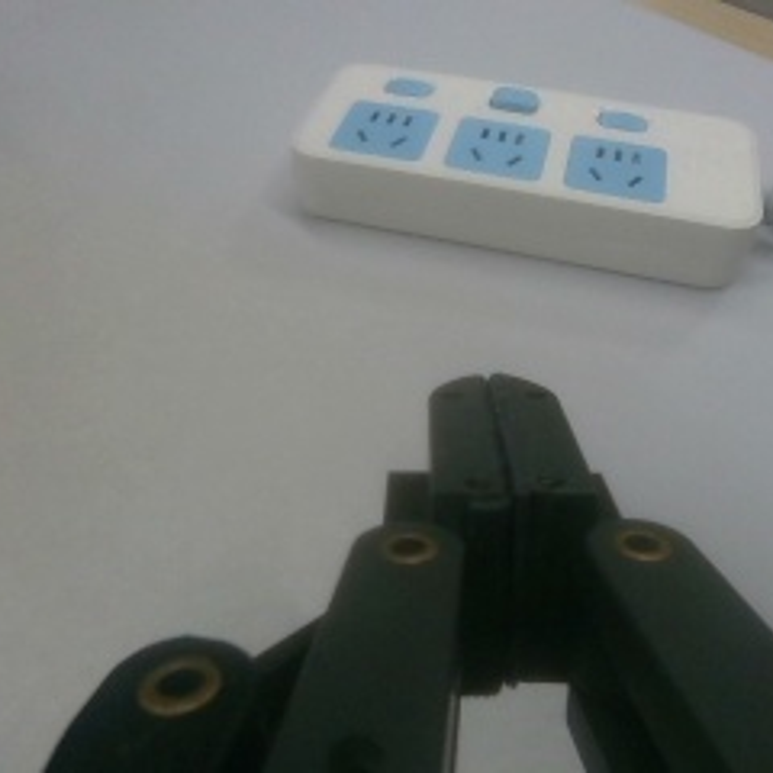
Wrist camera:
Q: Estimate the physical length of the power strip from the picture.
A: 0.161 meters
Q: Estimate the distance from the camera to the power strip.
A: 0.237 meters
